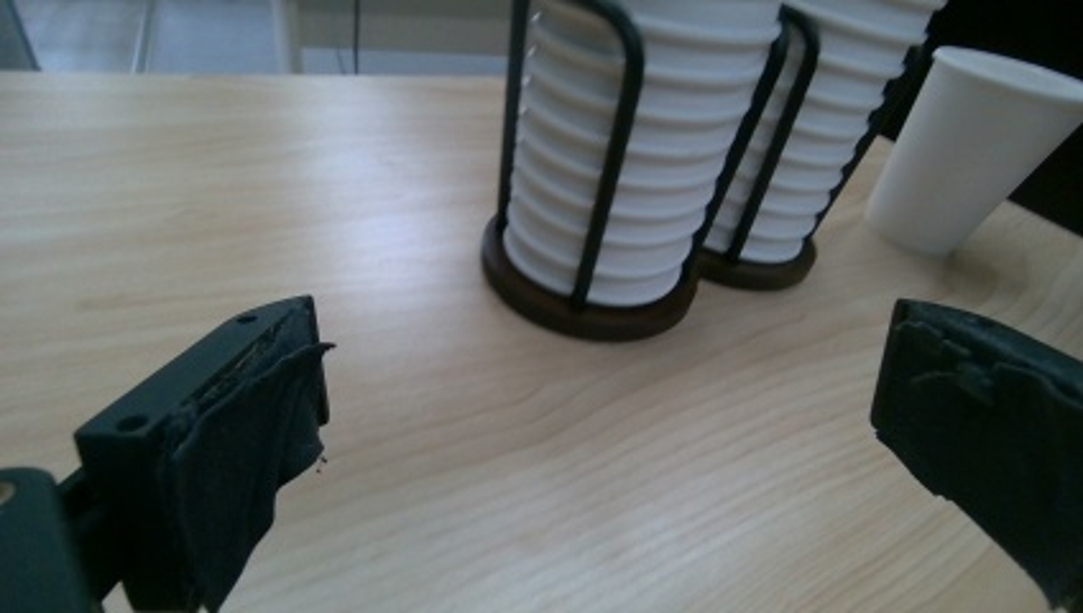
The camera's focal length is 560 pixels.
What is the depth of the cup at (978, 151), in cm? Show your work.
True span ≈ 12.8 cm
Edges: (934, 254), (1018, 62)
Apparent span = √((1018 − 934)² + (254 − 62)²) = 210 px
Distance from the camera = focal length × true span ÷ apparent span = 560 × 12.8 ÷ 210 = 34.1 cm
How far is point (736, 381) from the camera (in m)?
0.24
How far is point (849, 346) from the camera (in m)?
0.27
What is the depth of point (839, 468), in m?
0.21
